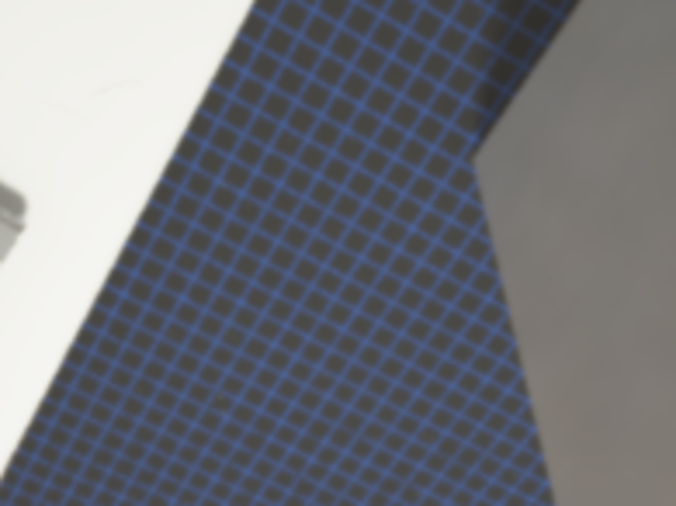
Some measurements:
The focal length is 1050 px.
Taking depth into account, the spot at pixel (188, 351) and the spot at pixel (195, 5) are 108.7 centimetres apart.
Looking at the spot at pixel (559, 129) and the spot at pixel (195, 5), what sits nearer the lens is the spot at pixel (195, 5).
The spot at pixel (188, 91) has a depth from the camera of 24.0 centimetres.
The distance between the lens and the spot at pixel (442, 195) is 119.6 centimetres.
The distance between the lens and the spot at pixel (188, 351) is 129.3 centimetres.
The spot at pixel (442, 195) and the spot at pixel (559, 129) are 25.1 centimetres apart.
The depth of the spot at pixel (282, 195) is 120.1 centimetres.
